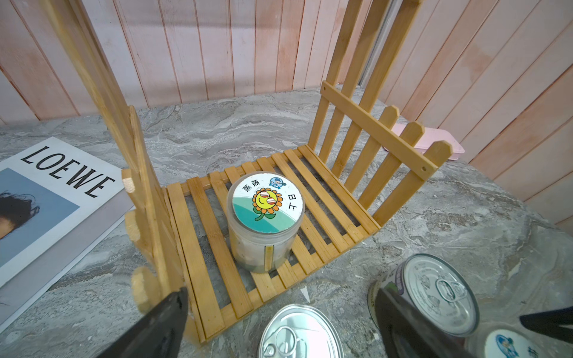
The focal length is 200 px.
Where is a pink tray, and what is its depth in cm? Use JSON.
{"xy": [434, 134], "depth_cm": 49.9}
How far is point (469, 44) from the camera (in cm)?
49.4
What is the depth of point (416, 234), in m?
0.342
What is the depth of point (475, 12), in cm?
47.2
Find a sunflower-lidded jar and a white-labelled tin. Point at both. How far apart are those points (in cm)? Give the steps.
Sunflower-lidded jar: at (265, 203), depth ≈ 20.4 cm
White-labelled tin: at (424, 280), depth ≈ 20.8 cm
Gap in the image plane ≈ 18.1 cm
Depth gap = 20.8 - 20.4 = 0.4 cm
Total distance = sqrt(gap in the image plane^2 + depth gap^2) = sqrt(18.1^2 + 0.4^2) = 18.1 cm
